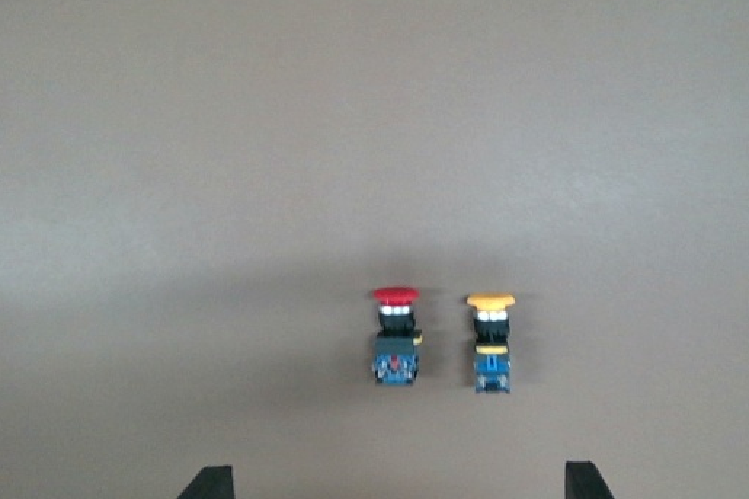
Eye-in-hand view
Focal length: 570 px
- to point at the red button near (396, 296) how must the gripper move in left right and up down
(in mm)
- 19 mm to the left, 3 mm up
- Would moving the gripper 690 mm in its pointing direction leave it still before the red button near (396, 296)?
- no
